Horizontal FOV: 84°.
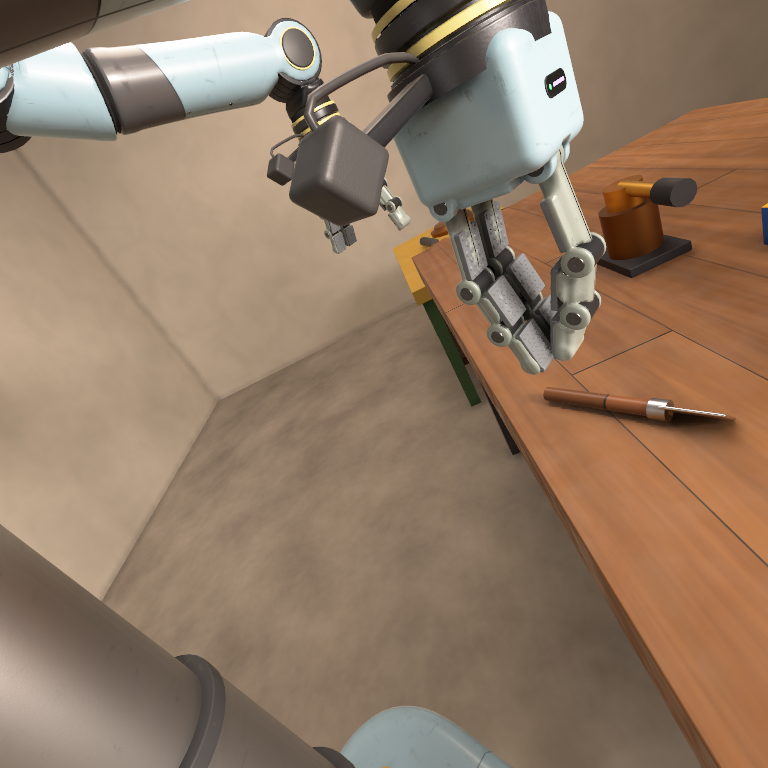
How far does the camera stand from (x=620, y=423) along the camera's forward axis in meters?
0.412

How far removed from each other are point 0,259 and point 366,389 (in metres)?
2.200

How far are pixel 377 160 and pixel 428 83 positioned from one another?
5.0 centimetres

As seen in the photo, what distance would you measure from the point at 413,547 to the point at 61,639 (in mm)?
1276

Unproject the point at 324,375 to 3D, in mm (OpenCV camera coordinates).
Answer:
(-439, -63, 3147)

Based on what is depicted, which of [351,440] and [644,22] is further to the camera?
[644,22]

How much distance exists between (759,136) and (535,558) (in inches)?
43.21

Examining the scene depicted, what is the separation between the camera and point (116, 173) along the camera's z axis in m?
2.992

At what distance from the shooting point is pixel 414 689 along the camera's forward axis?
3.557ft

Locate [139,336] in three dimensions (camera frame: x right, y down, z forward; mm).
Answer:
(-1858, -361, 3238)

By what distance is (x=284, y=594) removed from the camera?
155.8cm

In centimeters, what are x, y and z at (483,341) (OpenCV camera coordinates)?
(15.8, -6.8, 67.8)

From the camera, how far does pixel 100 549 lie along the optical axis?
2.200m

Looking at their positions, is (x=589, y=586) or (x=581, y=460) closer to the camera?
(x=581, y=460)

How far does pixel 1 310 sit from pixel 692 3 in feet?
14.938

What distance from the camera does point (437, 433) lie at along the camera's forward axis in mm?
1920

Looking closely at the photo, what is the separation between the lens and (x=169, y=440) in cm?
303.8

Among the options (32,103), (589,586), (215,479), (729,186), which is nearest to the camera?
(32,103)

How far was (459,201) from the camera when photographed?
0.202 m

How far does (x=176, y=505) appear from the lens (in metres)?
2.551

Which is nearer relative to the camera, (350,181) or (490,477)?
(350,181)

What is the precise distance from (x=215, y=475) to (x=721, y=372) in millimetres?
2676

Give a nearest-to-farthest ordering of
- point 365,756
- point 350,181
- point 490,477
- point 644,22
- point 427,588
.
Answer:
point 350,181, point 365,756, point 427,588, point 490,477, point 644,22
